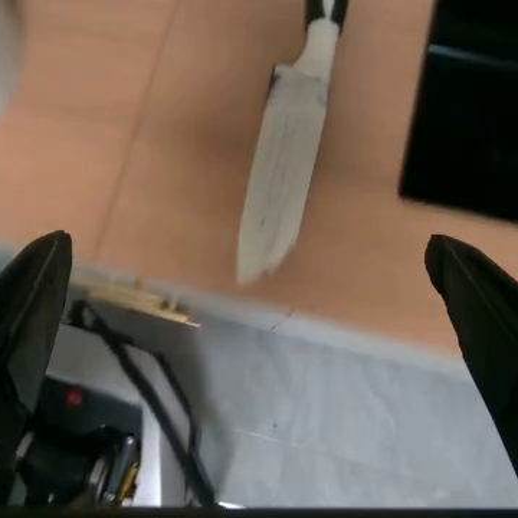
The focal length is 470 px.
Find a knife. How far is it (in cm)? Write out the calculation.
Pixel: (284, 148)
Opposite edges: (259, 135), (317, 148)
Span in the image = √((317 - 259)² + (148 - 135)²) = 59 px
Physical span ≈ 3.8 cm
Distance = focal length · physical span / span in the image = 470 · 3.8 / 59 = 30.3 cm
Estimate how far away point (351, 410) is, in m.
0.987
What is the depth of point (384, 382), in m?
0.982
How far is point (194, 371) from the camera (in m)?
1.019
